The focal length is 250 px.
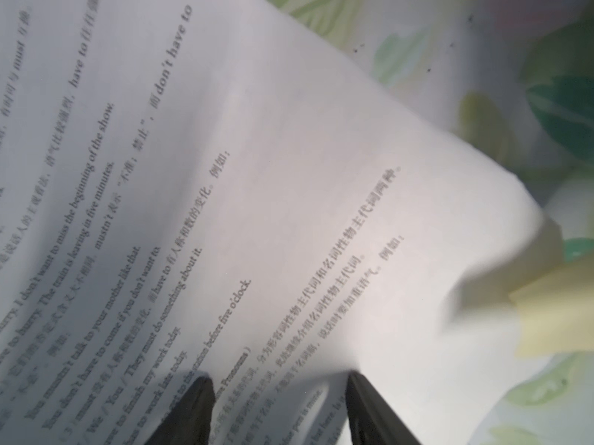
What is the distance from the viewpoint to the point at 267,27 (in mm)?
90

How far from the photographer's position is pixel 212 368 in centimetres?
9.2

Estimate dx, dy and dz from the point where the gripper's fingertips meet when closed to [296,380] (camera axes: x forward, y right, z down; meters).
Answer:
(0.001, 0.005, 0.003)

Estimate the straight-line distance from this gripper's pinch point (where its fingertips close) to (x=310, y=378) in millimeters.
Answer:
11

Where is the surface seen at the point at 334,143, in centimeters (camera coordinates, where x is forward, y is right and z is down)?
(9.1, 1.3, -2.6)

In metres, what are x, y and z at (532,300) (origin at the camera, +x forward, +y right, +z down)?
(0.095, 0.086, 0.027)

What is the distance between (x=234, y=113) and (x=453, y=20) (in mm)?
85

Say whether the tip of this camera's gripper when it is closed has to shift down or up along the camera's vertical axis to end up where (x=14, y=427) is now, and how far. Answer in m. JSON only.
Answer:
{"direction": "down", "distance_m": 0.020}

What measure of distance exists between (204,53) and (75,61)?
0.152 ft

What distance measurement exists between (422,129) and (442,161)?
0.013 metres

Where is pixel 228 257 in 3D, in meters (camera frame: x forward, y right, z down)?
(0.091, -0.026, 0.013)

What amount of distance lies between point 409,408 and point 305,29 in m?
0.138

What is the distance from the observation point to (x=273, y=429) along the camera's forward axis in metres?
0.093

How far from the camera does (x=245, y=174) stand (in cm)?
9.0

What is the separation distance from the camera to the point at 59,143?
87 mm

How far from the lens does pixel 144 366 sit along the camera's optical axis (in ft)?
0.297

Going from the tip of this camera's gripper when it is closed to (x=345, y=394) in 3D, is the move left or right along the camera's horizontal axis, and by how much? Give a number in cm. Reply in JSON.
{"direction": "right", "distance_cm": 2.4}

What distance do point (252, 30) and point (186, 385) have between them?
0.408ft

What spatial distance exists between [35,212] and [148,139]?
51 millimetres

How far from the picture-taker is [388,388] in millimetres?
96

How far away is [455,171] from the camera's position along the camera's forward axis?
0.094 meters

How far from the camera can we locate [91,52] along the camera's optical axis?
8.7 cm
